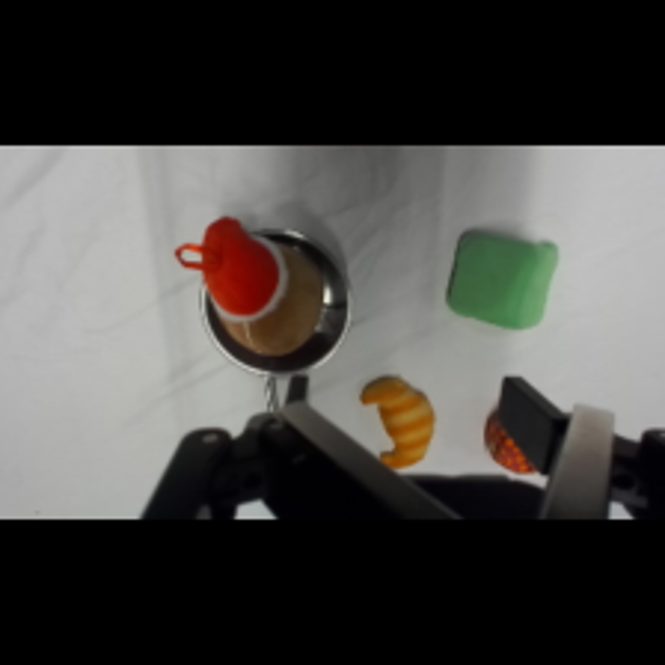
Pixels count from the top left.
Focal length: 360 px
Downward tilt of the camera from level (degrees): 75
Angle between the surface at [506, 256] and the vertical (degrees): 58
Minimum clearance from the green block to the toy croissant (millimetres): 89
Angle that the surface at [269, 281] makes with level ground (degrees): 33
